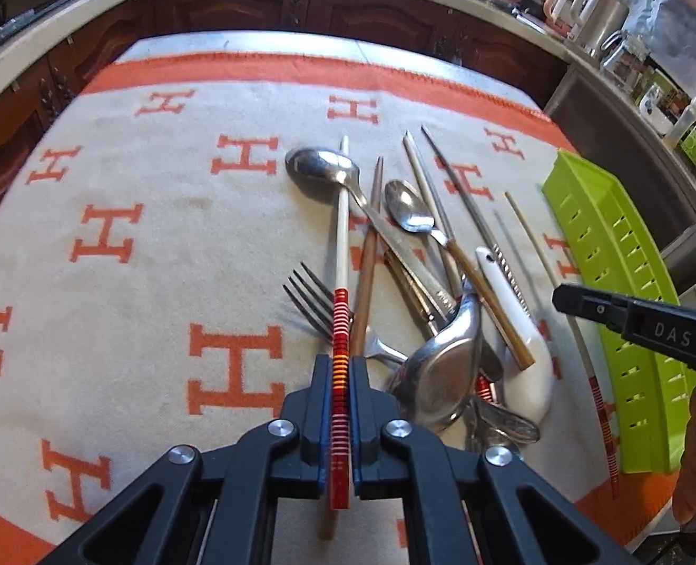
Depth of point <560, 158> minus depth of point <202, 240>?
Point <560, 158> is farther by 8.2 cm.
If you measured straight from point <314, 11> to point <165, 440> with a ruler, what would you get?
Around 89.9 cm.
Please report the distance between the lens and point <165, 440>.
Estimated at 12.3 cm.
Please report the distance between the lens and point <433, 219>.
About 22.2 cm.
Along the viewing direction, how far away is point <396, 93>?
I'd say 32.8 cm.
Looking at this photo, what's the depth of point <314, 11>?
Somewhere near 60.9 cm.
